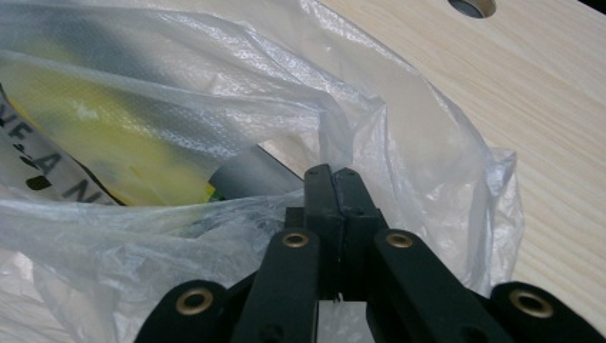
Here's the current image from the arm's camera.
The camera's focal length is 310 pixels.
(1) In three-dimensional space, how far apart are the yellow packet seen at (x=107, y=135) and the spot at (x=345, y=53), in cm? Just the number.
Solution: 16.3
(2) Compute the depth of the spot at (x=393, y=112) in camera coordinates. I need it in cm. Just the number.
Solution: 21.3
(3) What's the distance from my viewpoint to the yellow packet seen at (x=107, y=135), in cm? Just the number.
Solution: 15.2
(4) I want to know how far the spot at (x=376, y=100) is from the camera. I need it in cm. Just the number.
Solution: 21.1
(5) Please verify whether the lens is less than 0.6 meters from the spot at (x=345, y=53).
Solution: Yes
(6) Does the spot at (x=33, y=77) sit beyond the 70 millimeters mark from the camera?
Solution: Yes
